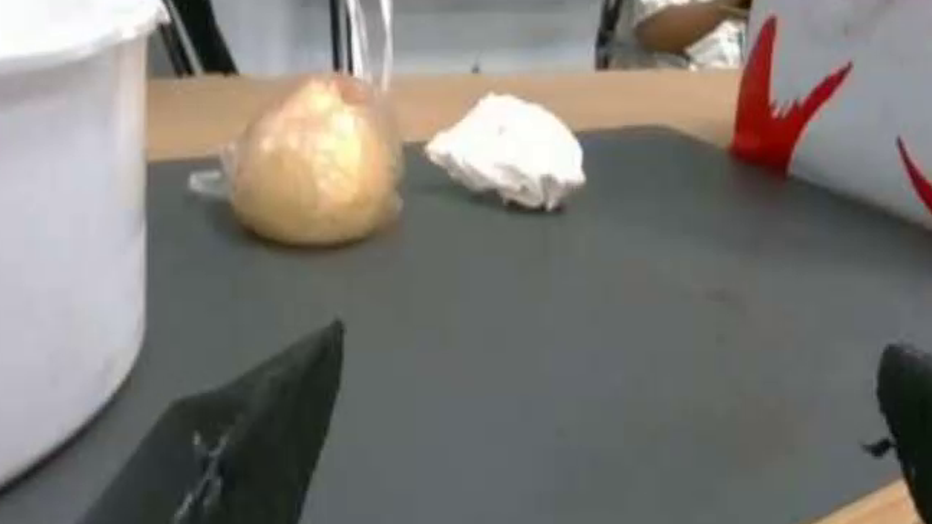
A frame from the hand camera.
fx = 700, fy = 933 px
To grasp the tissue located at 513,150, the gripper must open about 7.7cm.
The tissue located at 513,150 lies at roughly 41.9cm from the camera.
